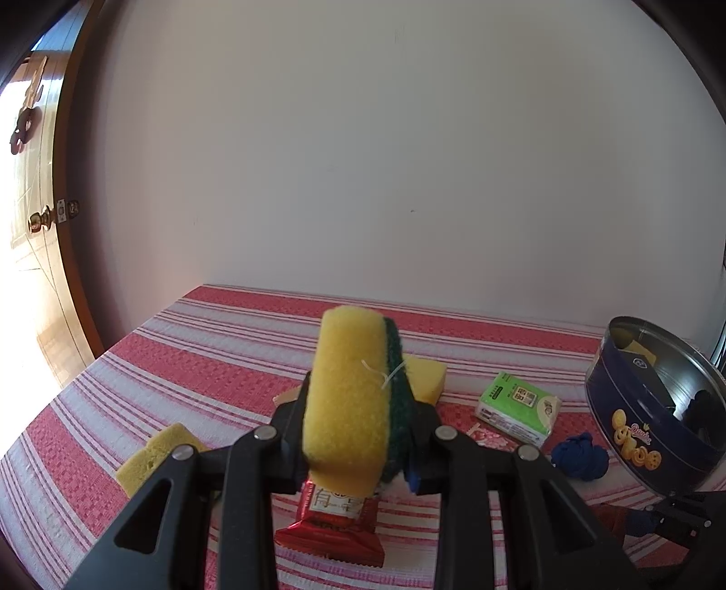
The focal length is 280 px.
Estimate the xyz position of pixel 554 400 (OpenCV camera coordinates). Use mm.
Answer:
(170, 78, 186)

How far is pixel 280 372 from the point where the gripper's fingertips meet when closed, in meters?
0.16

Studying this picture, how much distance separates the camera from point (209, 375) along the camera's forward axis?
0.817 feet

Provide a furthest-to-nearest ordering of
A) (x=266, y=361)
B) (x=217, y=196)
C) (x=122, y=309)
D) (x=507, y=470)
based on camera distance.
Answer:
(x=122, y=309) → (x=217, y=196) → (x=266, y=361) → (x=507, y=470)

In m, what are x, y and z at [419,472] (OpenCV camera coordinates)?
(0.018, 0.045, 0.067)

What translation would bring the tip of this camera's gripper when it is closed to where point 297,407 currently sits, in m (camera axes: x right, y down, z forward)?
(-0.019, -0.003, -0.045)

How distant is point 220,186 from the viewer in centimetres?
38.4

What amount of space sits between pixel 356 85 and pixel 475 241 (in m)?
0.28

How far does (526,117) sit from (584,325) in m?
0.35

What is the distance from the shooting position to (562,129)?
248 millimetres

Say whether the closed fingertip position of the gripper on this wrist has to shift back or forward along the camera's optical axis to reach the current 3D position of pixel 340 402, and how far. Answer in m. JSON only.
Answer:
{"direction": "back", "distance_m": 0.052}

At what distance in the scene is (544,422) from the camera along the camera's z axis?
0.17 meters

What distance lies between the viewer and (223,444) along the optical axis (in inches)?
7.03

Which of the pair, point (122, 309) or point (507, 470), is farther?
point (122, 309)

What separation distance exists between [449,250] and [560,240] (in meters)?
0.18

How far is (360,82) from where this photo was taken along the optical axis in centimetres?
28.4

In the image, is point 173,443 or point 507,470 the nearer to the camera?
point 507,470

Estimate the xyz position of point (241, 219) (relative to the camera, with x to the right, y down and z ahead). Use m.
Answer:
(-0.185, -0.145, 0.405)

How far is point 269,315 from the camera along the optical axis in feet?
1.22

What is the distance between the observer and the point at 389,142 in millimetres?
319

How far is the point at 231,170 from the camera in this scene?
37.0cm

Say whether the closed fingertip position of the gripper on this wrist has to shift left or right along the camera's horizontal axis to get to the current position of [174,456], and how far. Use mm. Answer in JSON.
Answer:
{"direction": "left", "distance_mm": 53}

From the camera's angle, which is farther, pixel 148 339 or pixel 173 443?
pixel 148 339

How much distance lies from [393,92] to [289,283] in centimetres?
33.0

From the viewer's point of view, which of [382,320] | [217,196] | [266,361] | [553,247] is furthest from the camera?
[217,196]

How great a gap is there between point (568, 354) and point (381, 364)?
35.0cm

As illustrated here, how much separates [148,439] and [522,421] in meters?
0.30
